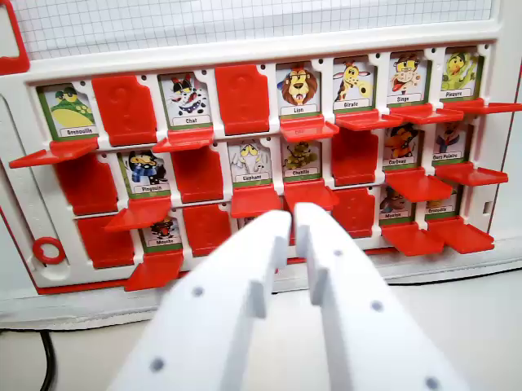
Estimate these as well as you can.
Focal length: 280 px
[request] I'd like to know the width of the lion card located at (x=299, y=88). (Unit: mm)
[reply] I'd say 25 millimetres.
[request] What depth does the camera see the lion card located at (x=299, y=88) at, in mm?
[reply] It's roughly 163 millimetres from the lens.
